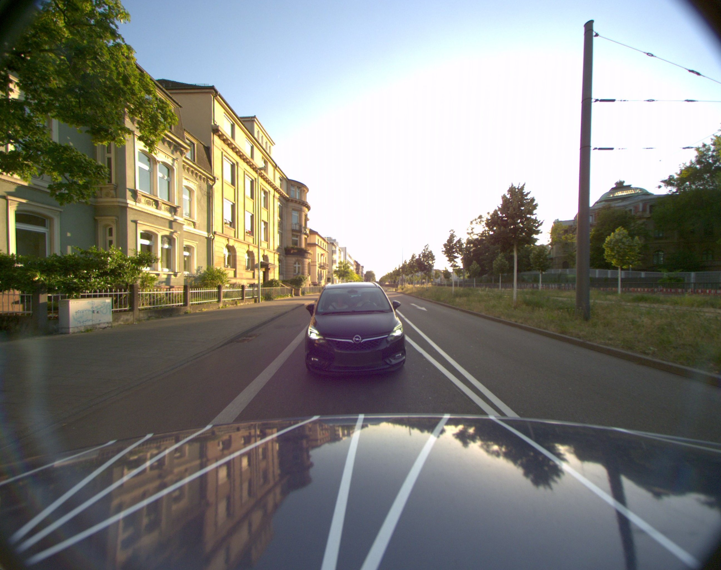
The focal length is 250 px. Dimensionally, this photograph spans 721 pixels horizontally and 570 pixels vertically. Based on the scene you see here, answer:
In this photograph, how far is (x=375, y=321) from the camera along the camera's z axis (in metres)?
4.65

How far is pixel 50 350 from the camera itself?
6.04 meters

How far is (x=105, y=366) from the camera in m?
5.21

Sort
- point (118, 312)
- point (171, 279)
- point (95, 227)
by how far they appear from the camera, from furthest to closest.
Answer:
point (171, 279), point (95, 227), point (118, 312)

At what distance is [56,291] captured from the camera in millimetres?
6925

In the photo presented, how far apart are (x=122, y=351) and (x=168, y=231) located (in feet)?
32.5

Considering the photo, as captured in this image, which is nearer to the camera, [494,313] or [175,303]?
[494,313]

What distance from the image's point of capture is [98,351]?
6151 millimetres

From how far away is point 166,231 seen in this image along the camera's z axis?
13.5 metres

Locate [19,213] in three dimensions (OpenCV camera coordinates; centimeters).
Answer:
(-1215, -263, 898)

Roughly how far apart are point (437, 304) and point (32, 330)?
58.1 ft

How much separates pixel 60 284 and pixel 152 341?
9.69ft

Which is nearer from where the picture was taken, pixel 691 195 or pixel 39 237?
pixel 39 237

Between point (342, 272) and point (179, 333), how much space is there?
4986 cm

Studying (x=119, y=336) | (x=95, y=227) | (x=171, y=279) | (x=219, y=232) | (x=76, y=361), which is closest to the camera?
(x=76, y=361)

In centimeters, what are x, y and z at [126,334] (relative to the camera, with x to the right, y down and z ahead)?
(-735, 147, 790)

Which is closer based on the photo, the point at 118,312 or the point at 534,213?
the point at 118,312

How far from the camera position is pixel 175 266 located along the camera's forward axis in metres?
14.3

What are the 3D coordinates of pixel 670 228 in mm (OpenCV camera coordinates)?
(58667, -11179, 48160)

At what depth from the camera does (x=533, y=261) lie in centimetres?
3186

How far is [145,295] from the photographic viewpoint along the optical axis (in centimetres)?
982

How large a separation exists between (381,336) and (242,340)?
226 inches

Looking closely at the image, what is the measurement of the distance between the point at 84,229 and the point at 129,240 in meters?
1.53
